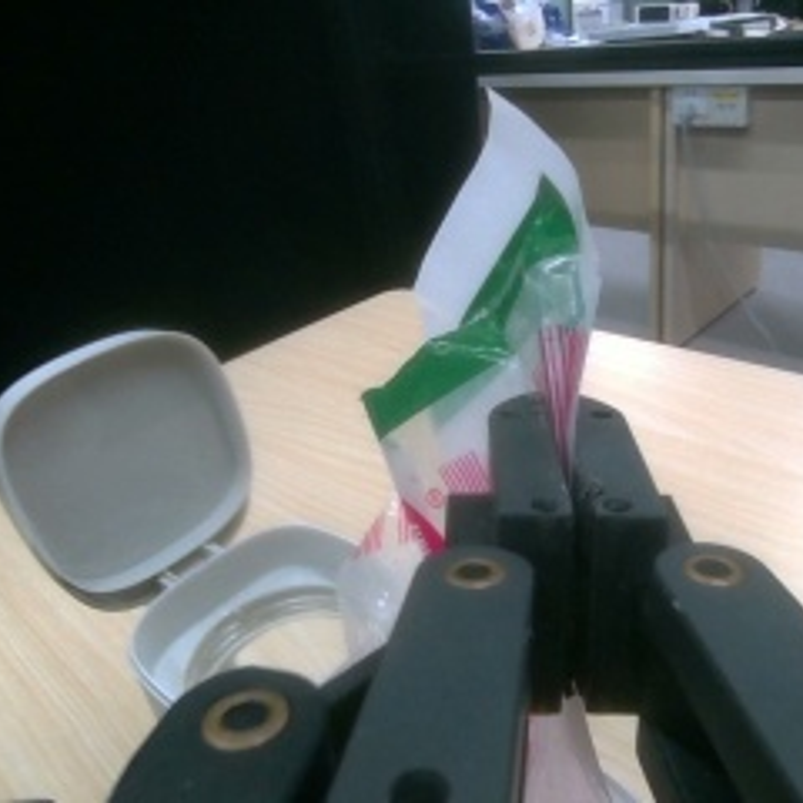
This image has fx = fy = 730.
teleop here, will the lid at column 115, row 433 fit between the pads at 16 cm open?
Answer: Yes.
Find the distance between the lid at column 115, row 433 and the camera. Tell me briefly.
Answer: It's about 22.2 cm away.
